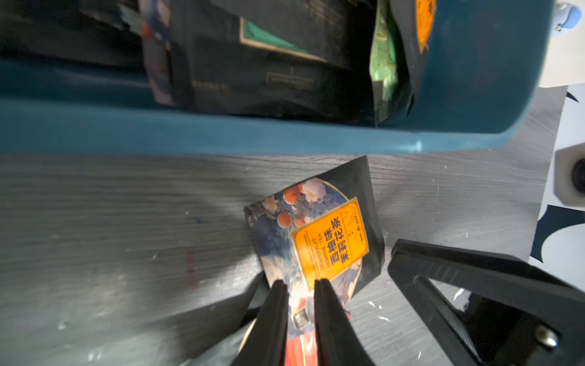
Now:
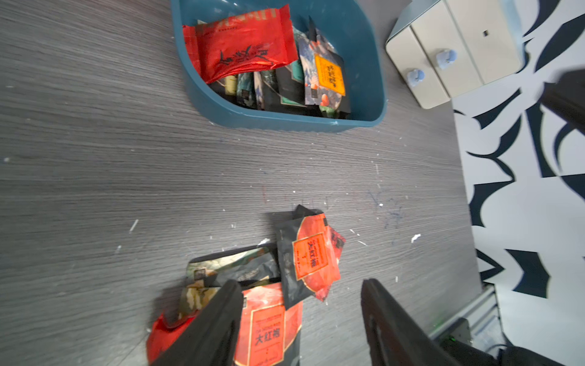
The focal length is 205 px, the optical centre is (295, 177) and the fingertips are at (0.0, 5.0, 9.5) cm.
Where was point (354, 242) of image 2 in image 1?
[372, 320]
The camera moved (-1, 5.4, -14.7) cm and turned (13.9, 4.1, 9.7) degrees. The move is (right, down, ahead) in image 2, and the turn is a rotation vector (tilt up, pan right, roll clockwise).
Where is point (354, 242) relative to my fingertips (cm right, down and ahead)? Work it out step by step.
Match in image 1: (372, 320)
Lens distortion: small
Corrected for the turn = (372, 320) rotated by (-13.9, -4.1, -9.7) degrees = (403, 385)
Shift in y = 385 - 242 = 143 px
Pixels from centre = 385 - 177 = 208 px
Depth = (focal length * move down - pixels from centre * move ahead) / shift = (205 * 5.4 - 208 * (-14.7)) / 143 = (1107 - (-3057.6)) / 143 = 4164.6 / 143 = 29.1 cm
Right of the camera: about 8.4 cm
Down from the camera: about 8.6 cm
From the fingertips = (right, down, depth) - fingertips = (8.4, 8.6, 29.1) - (0.0, 5.0, 9.5) = (8.4, 3.6, 19.6) cm
Would the fingertips close on that exact spot? no
